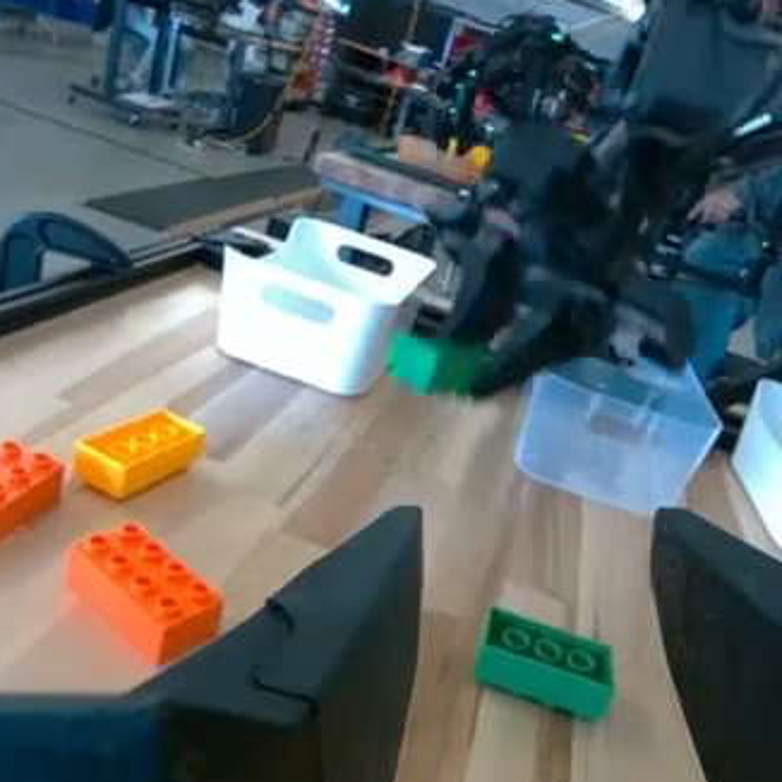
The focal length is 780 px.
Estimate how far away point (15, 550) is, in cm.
34.4
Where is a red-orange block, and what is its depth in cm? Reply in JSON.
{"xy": [135, 584], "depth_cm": 31.6}
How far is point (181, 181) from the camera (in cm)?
435.4
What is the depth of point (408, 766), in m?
0.306
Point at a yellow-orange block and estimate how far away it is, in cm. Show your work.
Pixel: (147, 449)
Edge pixels: (79, 477), (203, 431)
Size in the image = sqrt((203 - 79)^2 + (477 - 431)^2) = 132 px
Physical size ≈ 6.8 cm
Distance = focal length * physical size / size in the image = 780 * 6.8 / 132 = 40.2 cm
